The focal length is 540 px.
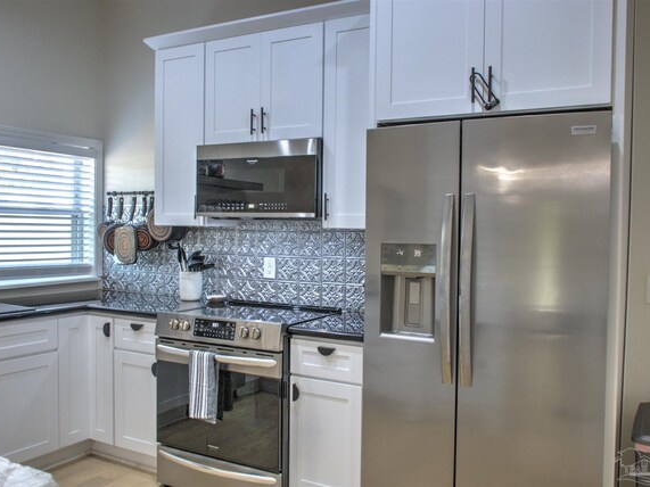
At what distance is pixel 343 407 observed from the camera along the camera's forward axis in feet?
7.95

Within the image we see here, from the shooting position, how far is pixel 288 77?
9.45ft

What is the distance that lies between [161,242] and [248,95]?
122 cm

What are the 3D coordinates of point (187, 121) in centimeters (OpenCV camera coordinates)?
(-82, -73, 320)

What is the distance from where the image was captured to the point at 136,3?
381cm

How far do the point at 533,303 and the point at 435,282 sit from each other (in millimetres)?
362

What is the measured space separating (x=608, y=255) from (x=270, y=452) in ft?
5.54

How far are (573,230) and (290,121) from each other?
156 cm

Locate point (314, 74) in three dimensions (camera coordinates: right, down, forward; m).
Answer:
(-0.05, -0.87, 2.80)

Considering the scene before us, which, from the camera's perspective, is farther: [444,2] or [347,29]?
[347,29]

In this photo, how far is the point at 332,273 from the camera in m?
3.10

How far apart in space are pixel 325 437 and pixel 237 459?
478 millimetres

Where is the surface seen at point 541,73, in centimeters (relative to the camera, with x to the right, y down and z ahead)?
(80, -63, 203)

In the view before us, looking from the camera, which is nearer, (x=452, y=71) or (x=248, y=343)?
(x=452, y=71)

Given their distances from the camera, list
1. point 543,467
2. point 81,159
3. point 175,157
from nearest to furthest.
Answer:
point 543,467 → point 175,157 → point 81,159

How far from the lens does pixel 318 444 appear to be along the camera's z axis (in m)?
2.49

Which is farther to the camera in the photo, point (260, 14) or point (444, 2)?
point (260, 14)

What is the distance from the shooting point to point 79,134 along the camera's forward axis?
12.5ft

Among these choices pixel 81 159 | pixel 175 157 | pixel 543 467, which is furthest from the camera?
pixel 81 159

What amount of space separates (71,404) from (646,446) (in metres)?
2.90

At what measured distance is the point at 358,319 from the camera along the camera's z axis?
2.79 m

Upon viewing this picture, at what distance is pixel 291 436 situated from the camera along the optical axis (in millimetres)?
2548

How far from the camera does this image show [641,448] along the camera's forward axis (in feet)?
5.71
